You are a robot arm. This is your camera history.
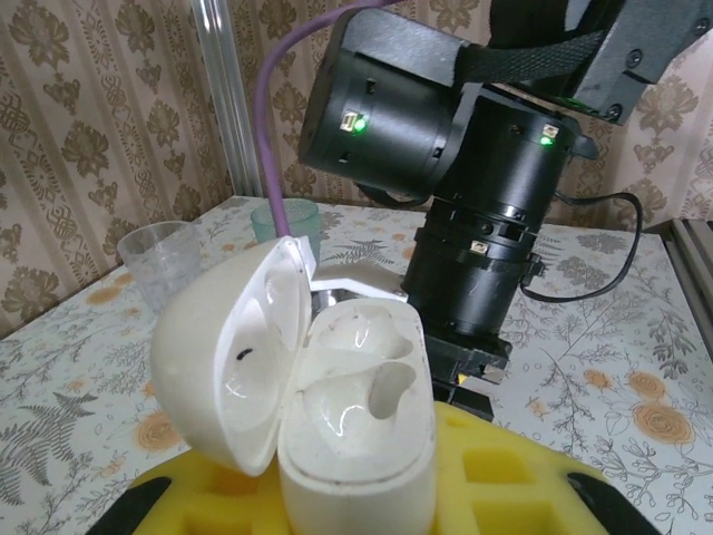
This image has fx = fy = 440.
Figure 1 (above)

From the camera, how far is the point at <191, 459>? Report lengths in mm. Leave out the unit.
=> 67
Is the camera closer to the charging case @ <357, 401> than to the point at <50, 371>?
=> yes
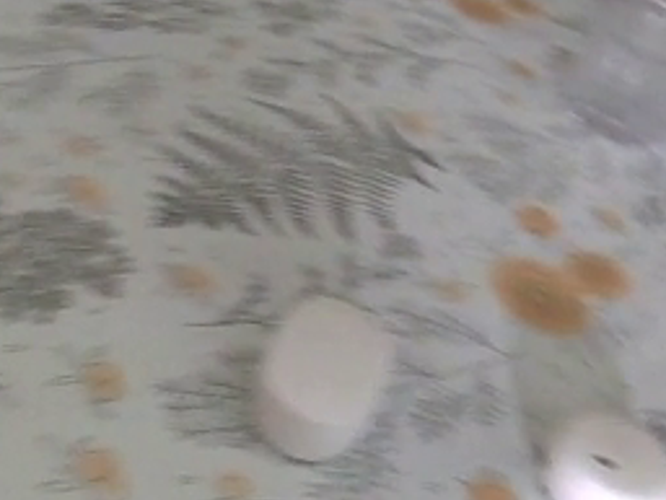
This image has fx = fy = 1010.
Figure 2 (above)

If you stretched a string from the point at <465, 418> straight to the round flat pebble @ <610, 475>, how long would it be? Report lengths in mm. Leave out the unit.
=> 55
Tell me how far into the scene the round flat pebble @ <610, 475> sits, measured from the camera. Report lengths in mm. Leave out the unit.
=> 334
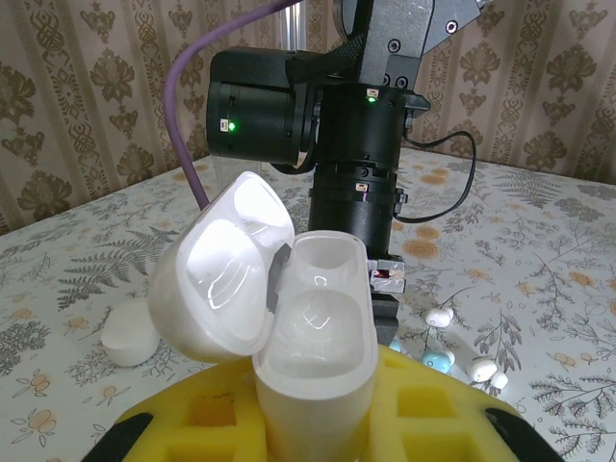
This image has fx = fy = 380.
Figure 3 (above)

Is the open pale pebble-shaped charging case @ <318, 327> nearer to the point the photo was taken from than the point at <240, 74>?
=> yes
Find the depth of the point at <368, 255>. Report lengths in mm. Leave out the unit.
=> 234
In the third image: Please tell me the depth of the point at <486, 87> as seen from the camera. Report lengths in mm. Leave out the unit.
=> 677
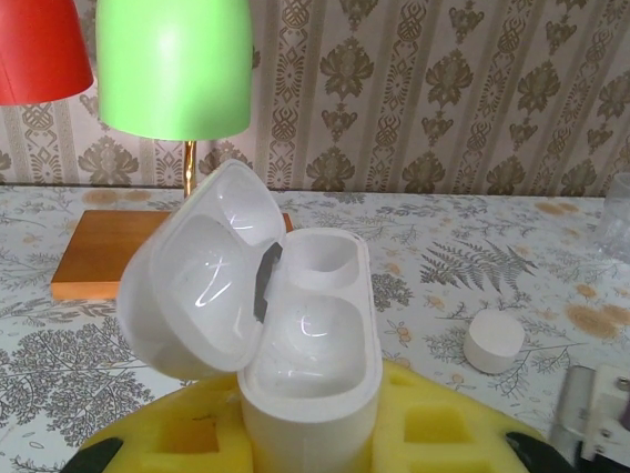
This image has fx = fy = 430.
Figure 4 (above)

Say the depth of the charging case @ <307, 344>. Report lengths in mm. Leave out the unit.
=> 71
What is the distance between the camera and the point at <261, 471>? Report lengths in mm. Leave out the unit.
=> 63
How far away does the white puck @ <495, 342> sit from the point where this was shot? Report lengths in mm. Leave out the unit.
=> 341
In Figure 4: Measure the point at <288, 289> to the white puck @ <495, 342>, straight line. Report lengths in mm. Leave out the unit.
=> 305
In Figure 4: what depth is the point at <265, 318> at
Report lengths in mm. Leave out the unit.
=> 73
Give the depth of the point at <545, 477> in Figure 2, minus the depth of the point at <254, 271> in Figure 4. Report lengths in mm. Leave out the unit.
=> 272
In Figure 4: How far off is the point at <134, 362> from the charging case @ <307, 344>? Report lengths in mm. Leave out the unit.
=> 276
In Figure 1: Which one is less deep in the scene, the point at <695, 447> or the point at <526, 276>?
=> point at <526, 276>
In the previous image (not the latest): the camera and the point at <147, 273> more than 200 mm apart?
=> yes
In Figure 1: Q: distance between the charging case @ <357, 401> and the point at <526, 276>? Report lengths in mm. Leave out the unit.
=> 175
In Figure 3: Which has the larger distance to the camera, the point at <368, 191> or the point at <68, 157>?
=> point at <68, 157>
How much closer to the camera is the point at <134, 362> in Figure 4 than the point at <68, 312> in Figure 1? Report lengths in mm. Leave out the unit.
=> 218
